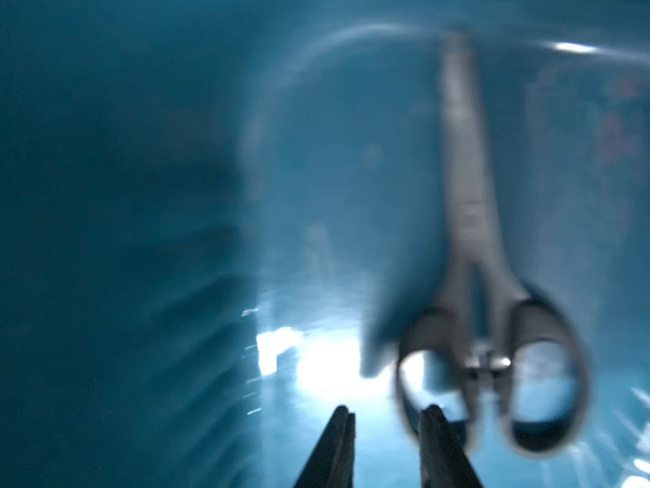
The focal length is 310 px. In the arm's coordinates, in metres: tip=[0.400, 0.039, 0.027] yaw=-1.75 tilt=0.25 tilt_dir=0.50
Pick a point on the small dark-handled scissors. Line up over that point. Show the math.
Small dark-handled scissors: pixel (524, 321)
Going straight down, the gripper lands at: (377, 398)
Error right in the image ≈ 0.043 m
Error up in the image ≈ 0.032 m
Image right, in the arm's axes = (cos(yaw), sin(yaw)) = (cos(-1.75), sin(-1.75)) = (-0.178, -0.984)
Image up, in the arm's axes = (-sin(yaw), cos(yaw)) = (0.984, -0.178)
Move = error right × image right + error up × image up = 0.043 × (-0.178, -0.984) + 0.032 × (0.984, -0.178) = (0.024, -0.048) m
Goal = tip + move = (0.400, 0.039) + (0.024, -0.048) = (0.424, -0.009) m
Distance to move = √(0.024² + (-0.048)²) = 0.054 m
Lined up before the move (within 0.02 m)? 0.054 ≥ 0.02, so no
